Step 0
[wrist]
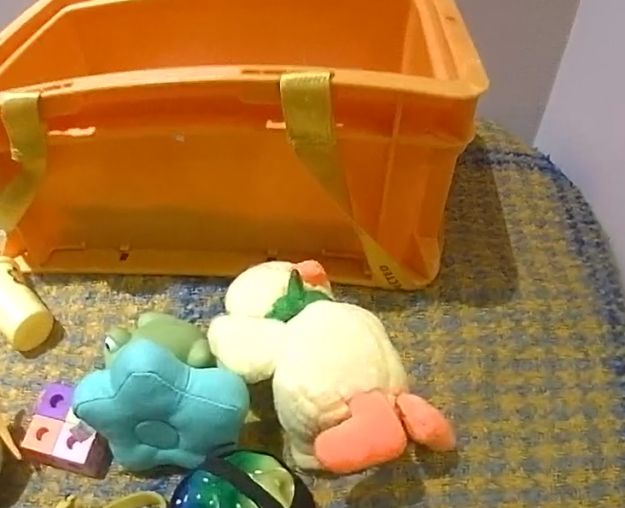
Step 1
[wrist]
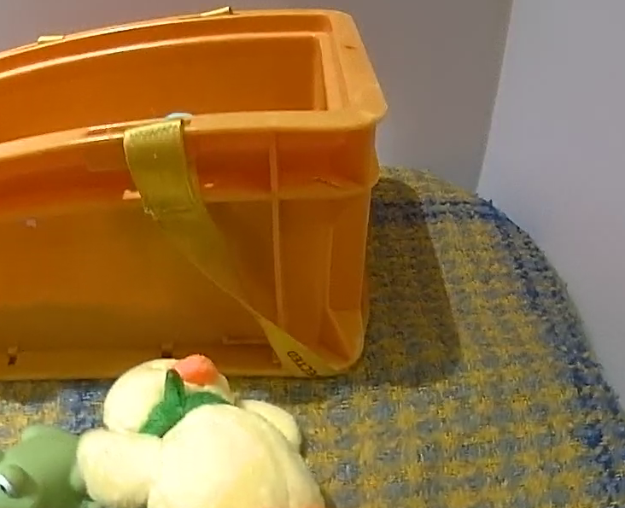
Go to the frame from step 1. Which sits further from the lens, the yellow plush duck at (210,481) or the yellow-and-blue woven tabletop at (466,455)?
yellow-and-blue woven tabletop

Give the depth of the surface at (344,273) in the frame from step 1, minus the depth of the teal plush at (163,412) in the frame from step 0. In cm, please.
3.9

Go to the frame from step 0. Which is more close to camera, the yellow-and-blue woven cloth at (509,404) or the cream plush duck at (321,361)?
cream plush duck

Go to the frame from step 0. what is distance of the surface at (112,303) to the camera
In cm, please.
29.3

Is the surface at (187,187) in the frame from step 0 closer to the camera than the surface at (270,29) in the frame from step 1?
yes

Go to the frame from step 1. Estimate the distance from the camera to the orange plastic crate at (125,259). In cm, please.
22.5

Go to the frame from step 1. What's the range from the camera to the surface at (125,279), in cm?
23.4

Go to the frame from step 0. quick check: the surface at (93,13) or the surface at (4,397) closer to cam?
surface at (4,397)

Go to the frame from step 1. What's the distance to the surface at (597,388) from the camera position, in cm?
25.3

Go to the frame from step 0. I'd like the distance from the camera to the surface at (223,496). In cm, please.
17.4

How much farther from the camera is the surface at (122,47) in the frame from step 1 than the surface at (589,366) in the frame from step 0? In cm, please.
5.6

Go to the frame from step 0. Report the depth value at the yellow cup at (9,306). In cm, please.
26.3

